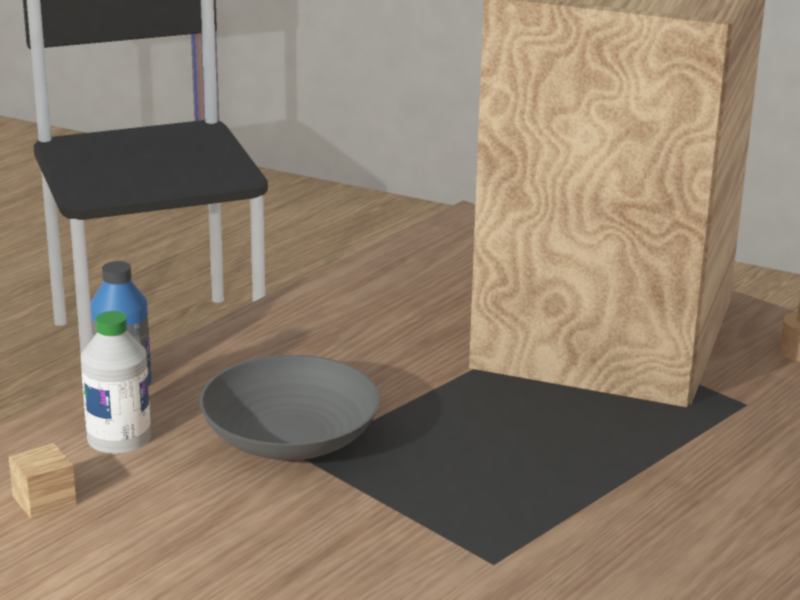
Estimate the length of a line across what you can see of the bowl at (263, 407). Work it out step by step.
Real span ≈ 18.0 cm
Edges: (200, 407), (377, 407)
Span in pixels = 377 − 200 = 177 px
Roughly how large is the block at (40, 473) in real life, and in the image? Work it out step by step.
Real span ≈ 6.1 cm
Edges: (33, 449), (51, 511)
Span in pixels = √((51 − 33)² + (511 − 449)²) = 65 px
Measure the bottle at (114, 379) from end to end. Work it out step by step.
Real span ≈ 14.6 cm
Edges: (110, 311), (120, 452)
Span in pixels = √((120 − 110)² + (452 − 311)²) = 141 px
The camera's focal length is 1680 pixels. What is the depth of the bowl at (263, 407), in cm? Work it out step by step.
Distance from the camera = focal length × real span / span in pixels = 1680 × 18.0 / 177 = 170.8 cm
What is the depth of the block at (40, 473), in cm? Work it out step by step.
Distance from the camera = focal length × real span / span in pixels = 1680 × 6.1 / 65 = 157.7 cm
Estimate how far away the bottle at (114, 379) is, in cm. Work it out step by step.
Distance from the camera = focal length × real span / span in pixels = 1680 × 14.6 / 141 = 174.0 cm
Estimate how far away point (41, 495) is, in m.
1.58
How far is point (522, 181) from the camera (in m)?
1.75
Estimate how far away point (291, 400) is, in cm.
177.6
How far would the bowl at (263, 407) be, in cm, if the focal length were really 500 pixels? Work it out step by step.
Distance from the camera = focal length × real span / span in pixels = 500 × 18.0 / 177 = 50.8 cm
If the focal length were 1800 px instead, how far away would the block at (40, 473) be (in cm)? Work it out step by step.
Distance from the camera = focal length × real span / span in pixels = 1800 × 6.1 / 65 = 168.9 cm
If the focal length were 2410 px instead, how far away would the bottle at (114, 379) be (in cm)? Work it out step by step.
Distance from the camera = focal length × real span / span in pixels = 2410 × 14.6 / 141 = 249.5 cm
